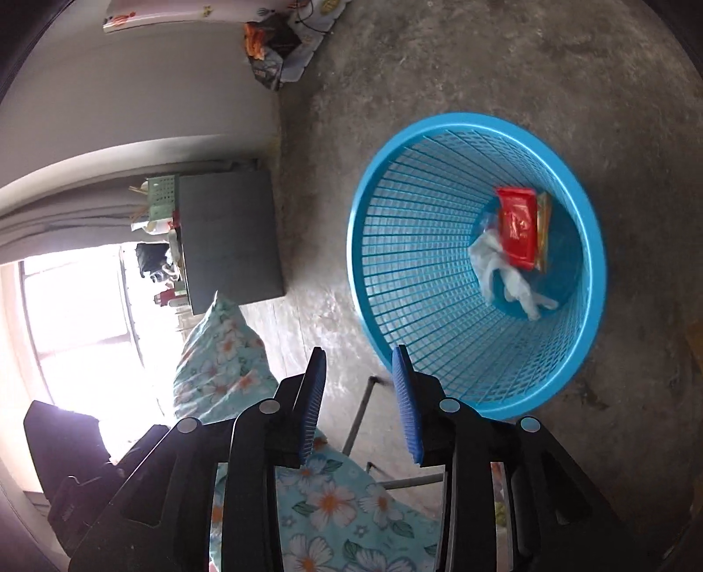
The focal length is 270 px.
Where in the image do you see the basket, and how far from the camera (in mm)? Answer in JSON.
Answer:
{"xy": [358, 229], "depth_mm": 299}

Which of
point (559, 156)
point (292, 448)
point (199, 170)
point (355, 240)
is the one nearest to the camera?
point (292, 448)

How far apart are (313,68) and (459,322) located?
883 mm

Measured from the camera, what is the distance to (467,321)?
0.33m

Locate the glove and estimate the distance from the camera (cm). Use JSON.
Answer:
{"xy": [515, 284], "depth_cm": 30.4}

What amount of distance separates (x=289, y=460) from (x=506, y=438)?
6.5 centimetres

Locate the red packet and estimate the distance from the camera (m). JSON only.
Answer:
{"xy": [519, 229], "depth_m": 0.278}

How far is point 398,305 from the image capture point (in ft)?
1.06

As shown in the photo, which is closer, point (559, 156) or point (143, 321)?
point (559, 156)

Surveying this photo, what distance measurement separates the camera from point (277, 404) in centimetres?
8.1

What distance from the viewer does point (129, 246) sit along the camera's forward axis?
1.61 meters

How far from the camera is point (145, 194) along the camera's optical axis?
0.85 meters

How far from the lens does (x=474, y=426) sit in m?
0.07

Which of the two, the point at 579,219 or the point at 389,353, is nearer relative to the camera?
the point at 579,219

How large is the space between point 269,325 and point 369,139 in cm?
107.6

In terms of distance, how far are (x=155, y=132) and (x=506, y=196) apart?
1103 millimetres

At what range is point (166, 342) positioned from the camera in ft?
6.14

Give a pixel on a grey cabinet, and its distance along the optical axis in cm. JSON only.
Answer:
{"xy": [227, 236], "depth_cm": 96.0}

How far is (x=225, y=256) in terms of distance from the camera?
95.8 cm

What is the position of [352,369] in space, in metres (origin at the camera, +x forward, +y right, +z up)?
(0.748, -0.020, -0.230)

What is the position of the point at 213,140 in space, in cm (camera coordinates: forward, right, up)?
(82.4, -56.8, 57.9)
